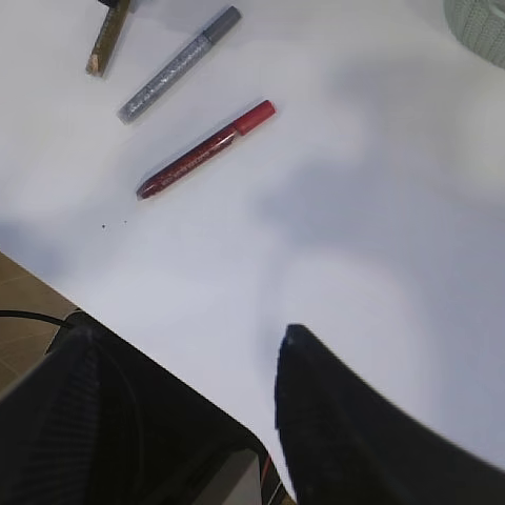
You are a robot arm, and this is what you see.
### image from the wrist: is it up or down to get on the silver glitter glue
up

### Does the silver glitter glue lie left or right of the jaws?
right

